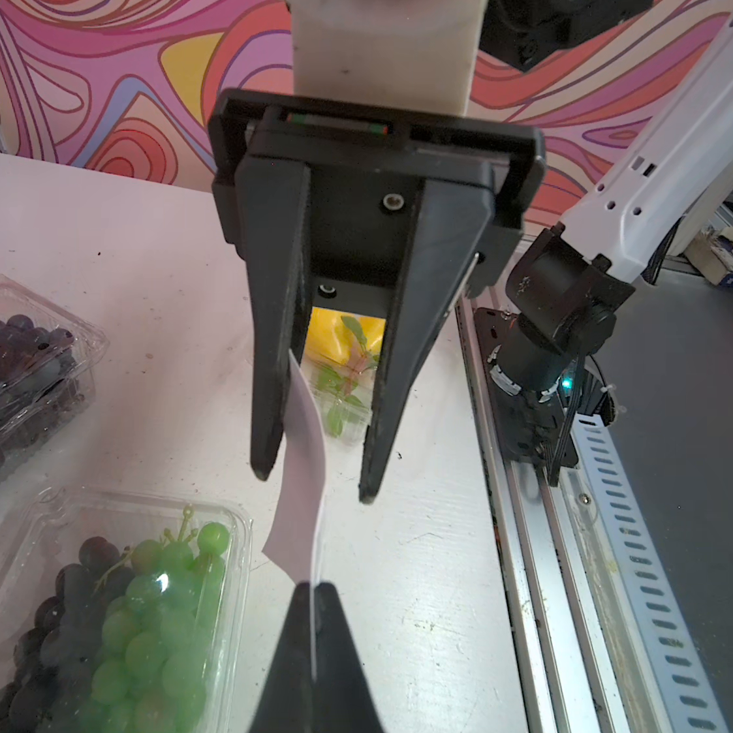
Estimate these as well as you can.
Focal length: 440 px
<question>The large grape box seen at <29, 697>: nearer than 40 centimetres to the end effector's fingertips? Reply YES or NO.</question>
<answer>YES</answer>
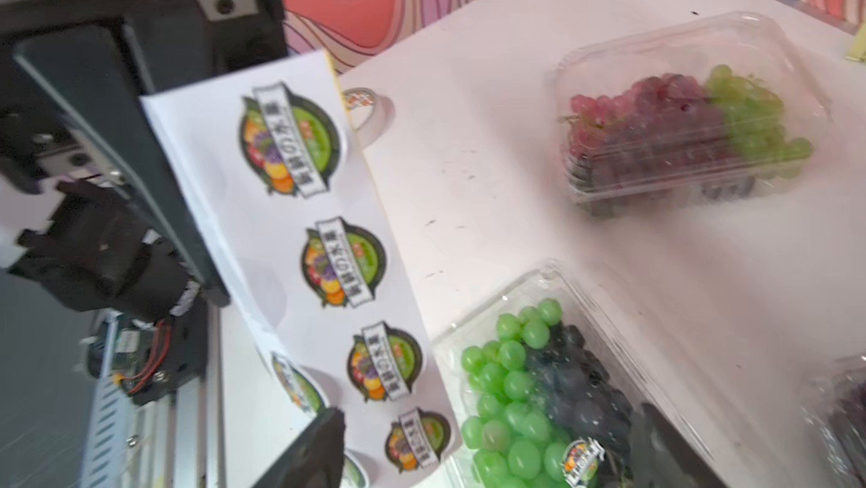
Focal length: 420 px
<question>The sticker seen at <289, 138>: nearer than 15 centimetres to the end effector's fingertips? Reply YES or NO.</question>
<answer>YES</answer>
